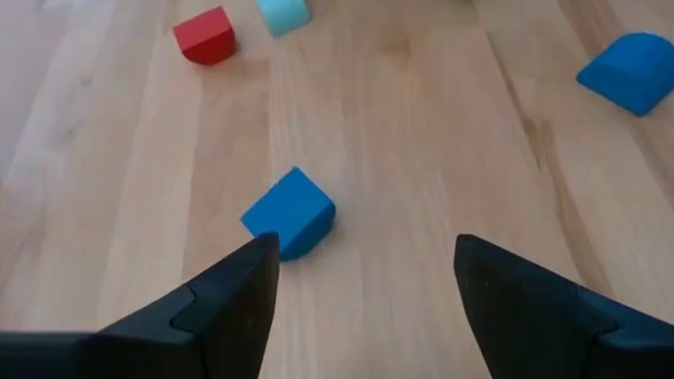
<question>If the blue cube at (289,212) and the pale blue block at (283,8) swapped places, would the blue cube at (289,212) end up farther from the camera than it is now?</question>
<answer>yes</answer>
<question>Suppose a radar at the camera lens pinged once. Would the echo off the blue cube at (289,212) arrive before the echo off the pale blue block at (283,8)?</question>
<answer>yes</answer>
